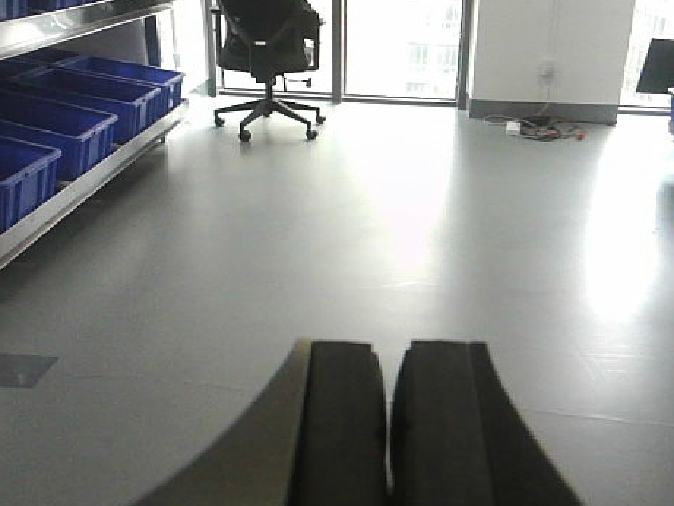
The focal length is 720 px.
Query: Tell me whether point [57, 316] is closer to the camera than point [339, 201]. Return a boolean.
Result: True
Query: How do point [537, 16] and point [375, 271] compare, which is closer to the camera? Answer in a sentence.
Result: In the comparison between point [537, 16] and point [375, 271], the closer to the camera is point [375, 271].
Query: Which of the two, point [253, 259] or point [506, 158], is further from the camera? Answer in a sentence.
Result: Between point [506, 158] and point [253, 259], the one that lies farther from the camera is point [506, 158].
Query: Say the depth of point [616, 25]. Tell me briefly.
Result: The picture puts point [616, 25] at a depth of 4.2 m.
